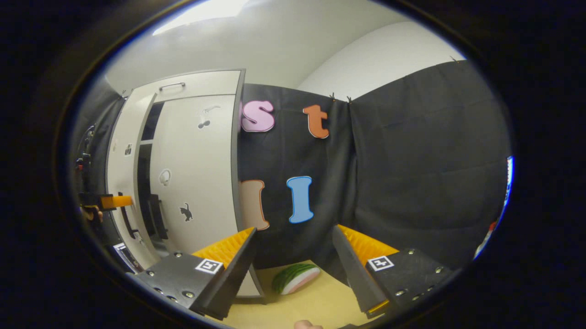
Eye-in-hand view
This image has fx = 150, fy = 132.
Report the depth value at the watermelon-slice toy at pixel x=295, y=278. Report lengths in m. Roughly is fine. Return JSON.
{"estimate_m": 0.52}
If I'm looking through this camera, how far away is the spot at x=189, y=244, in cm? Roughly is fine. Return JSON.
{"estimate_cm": 27}
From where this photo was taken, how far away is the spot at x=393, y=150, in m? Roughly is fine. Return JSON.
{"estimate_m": 0.72}
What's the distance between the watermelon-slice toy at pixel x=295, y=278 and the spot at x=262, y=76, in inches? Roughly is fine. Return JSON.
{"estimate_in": 104}
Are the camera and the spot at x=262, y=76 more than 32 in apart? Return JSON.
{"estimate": true}
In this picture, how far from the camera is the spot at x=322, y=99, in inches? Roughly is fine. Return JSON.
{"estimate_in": 38}
